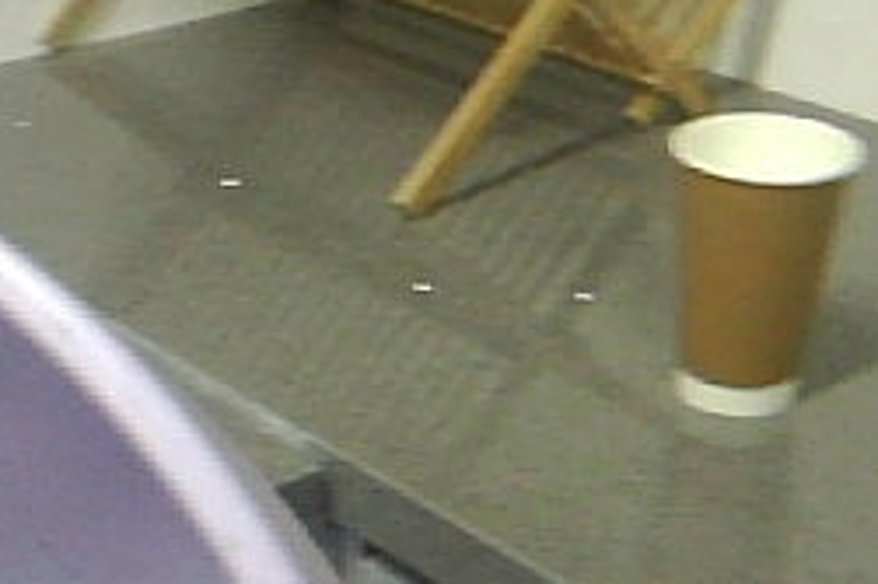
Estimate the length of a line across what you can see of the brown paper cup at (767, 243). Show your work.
Real size: about 14.9 cm
Edges: (767, 113), (767, 410)
Size in pixels = 410 - 113 = 297 px
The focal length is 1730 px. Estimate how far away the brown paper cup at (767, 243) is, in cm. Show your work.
Depth = focal length * real size / size in pixels = 1730 * 14.9 / 297 = 86.8 cm
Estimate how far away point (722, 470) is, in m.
0.823
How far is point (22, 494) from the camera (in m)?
0.139
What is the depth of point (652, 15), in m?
1.291
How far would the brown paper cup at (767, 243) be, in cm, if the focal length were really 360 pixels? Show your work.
Depth = focal length * real size / size in pixels = 360 * 14.9 / 297 = 18.1 cm
